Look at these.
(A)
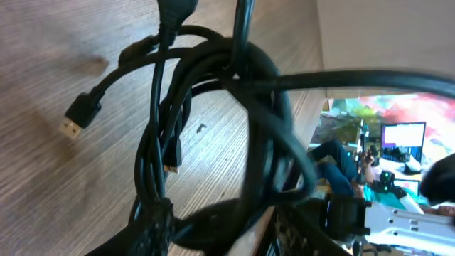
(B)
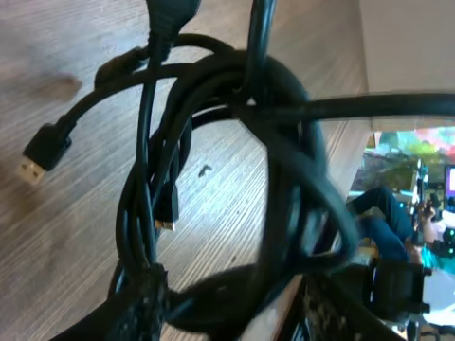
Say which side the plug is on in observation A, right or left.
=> left
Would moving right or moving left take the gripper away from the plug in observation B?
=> right
